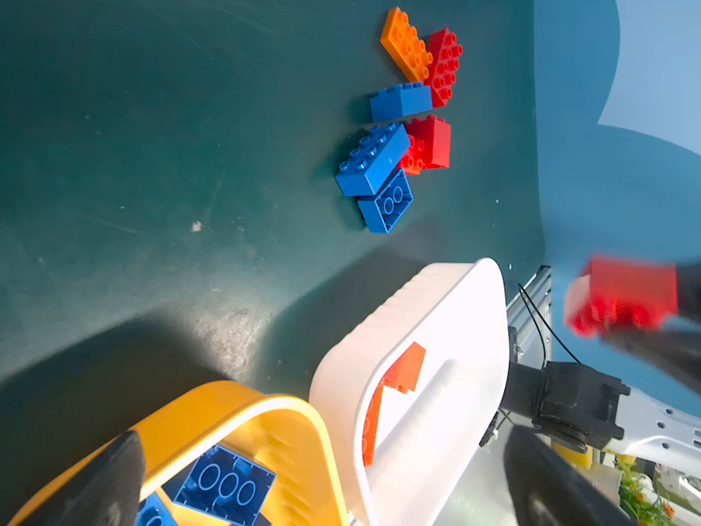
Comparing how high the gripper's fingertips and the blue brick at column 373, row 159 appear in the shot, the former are lower.
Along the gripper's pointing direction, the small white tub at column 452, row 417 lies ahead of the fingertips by 19.6 centimetres.
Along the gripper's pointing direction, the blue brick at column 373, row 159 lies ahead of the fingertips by 20.2 centimetres.
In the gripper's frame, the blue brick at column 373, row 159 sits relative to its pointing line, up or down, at 1.2 centimetres up.
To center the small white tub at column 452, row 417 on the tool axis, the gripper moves 14.1 centimetres right and 24.6 centimetres down.
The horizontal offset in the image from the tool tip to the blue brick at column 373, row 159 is 4.2 centimetres right.
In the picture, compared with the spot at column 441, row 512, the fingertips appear higher.
